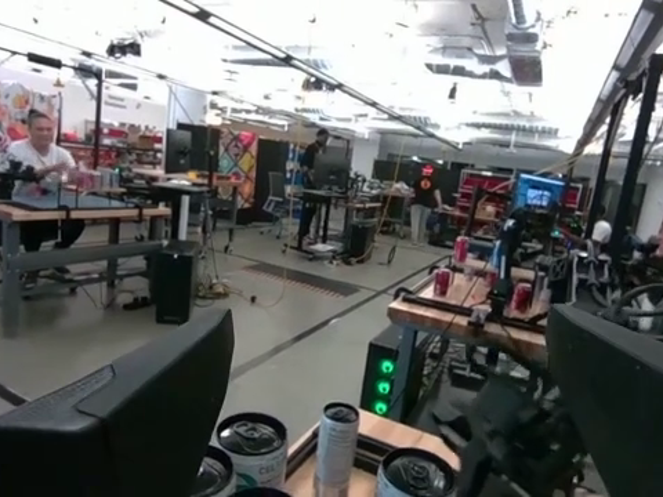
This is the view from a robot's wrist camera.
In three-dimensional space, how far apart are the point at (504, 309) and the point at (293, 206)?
4.6 m
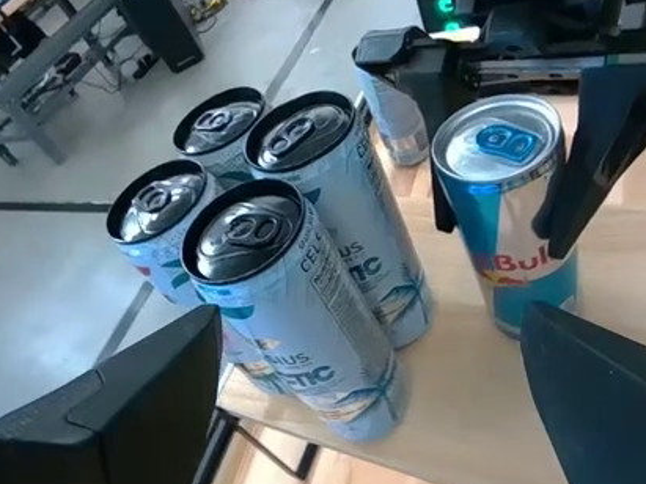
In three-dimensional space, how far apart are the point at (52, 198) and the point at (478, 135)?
3.2 m
